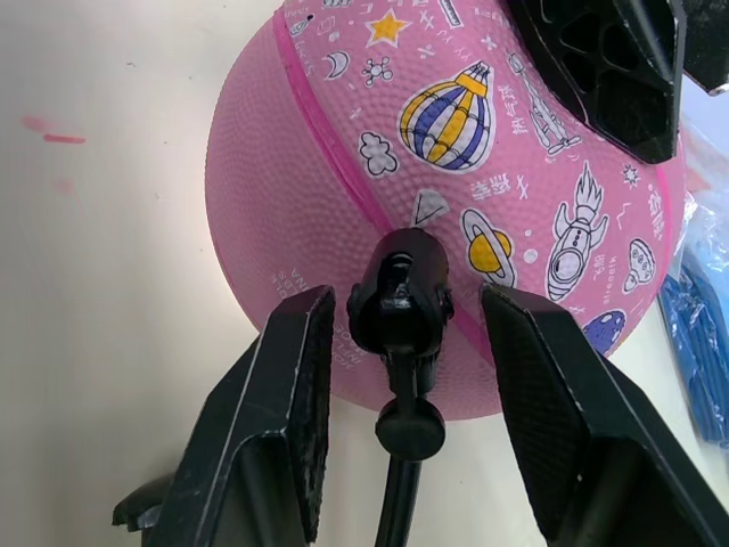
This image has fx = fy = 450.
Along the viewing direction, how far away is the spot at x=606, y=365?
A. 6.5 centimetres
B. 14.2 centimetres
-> A. 6.5 centimetres
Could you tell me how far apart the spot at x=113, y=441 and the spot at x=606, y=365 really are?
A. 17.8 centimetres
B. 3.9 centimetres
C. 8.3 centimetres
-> A. 17.8 centimetres
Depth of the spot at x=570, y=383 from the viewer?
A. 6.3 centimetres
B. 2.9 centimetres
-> A. 6.3 centimetres
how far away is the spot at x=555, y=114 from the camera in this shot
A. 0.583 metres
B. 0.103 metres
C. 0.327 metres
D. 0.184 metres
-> B. 0.103 metres
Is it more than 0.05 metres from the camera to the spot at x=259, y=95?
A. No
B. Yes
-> B. Yes
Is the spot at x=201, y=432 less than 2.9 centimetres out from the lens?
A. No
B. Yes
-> A. No
